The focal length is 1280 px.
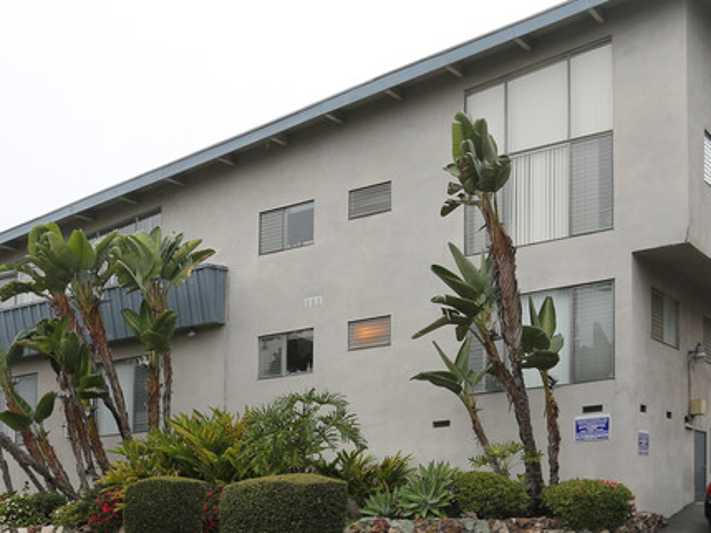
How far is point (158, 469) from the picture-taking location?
23.6 metres

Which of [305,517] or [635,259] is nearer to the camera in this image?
[305,517]

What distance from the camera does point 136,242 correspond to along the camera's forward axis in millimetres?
25476

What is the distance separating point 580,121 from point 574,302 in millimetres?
3297

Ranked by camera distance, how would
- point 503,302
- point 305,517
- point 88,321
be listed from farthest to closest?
point 88,321 → point 503,302 → point 305,517

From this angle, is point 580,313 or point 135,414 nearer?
point 580,313

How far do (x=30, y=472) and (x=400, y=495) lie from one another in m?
9.59

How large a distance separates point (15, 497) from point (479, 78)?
42.5 feet

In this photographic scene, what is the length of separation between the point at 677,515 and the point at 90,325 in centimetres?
1182

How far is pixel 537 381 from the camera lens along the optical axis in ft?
76.7

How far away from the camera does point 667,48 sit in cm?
2330

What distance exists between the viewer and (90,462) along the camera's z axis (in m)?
26.7

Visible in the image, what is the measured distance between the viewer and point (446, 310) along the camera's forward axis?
2217 cm

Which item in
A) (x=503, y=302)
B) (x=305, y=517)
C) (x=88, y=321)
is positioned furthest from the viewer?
(x=88, y=321)

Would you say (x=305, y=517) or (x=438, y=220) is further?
(x=438, y=220)

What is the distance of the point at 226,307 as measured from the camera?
28533mm

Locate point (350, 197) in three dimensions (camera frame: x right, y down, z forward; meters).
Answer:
(-0.13, -1.42, 27.00)

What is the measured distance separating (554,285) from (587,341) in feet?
4.00

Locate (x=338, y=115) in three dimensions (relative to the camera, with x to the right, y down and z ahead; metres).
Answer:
(-0.38, -3.15, 27.11)

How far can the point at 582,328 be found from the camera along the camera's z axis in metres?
23.4

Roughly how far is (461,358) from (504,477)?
85.5 inches

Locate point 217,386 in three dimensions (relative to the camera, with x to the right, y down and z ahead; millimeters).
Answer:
(-3078, 2704, 28635)

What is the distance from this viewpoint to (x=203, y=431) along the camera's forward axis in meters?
23.5
